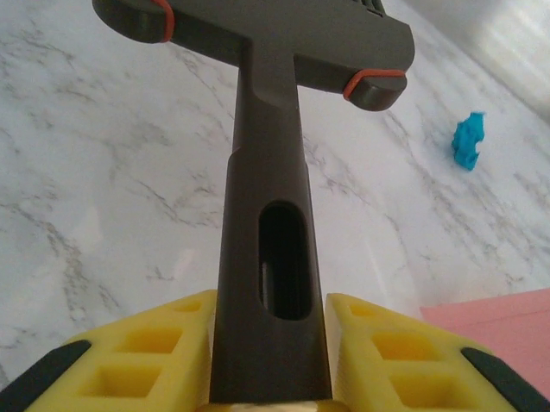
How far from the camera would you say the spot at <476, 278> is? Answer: 302 mm
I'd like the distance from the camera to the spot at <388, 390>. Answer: 54 mm
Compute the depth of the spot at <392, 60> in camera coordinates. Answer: 143 mm
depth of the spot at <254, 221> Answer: 76 mm
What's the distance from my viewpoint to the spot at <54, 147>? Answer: 193 mm
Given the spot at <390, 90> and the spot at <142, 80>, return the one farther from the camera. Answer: the spot at <142, 80>
